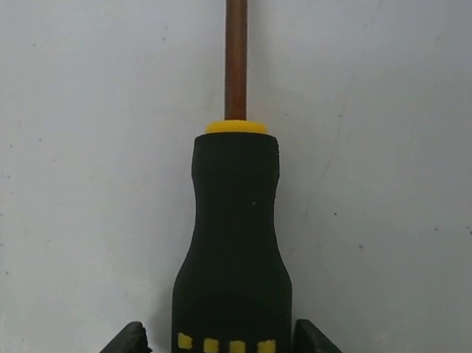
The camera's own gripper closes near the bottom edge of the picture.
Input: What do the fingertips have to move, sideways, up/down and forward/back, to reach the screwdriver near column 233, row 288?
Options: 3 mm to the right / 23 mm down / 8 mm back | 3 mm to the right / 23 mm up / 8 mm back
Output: 3 mm to the right / 23 mm up / 8 mm back
